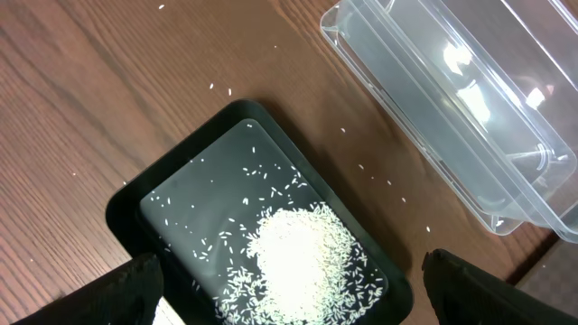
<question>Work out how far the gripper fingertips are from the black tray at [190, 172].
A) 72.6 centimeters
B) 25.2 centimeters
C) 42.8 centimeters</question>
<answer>B</answer>
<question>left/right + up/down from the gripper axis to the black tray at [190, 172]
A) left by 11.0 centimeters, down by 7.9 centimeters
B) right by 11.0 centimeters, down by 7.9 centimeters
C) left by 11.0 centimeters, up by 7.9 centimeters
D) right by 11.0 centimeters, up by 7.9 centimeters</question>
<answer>A</answer>
